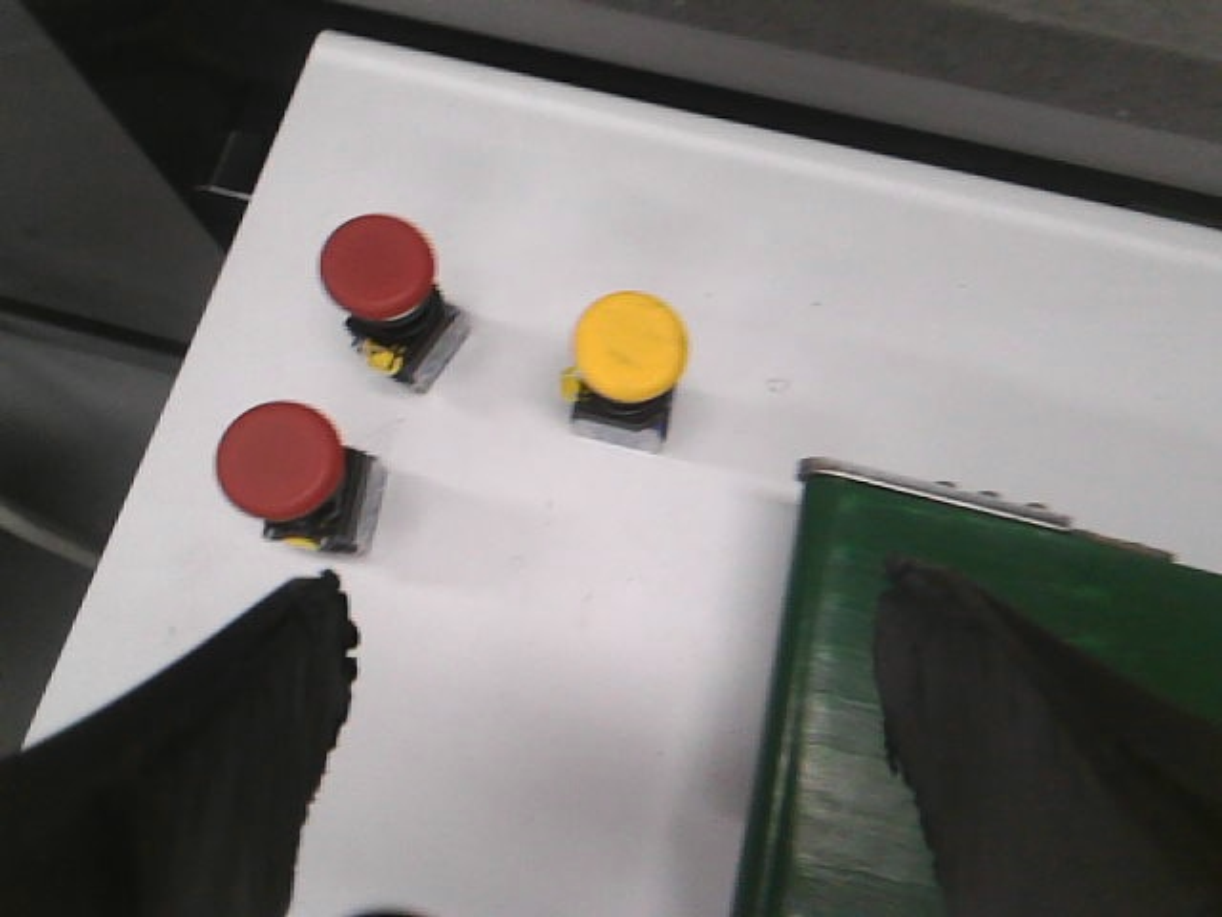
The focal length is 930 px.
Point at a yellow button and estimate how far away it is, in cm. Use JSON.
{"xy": [631, 339], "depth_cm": 30.1}
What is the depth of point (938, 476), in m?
0.364
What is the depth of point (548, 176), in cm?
40.3
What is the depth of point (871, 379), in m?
0.377
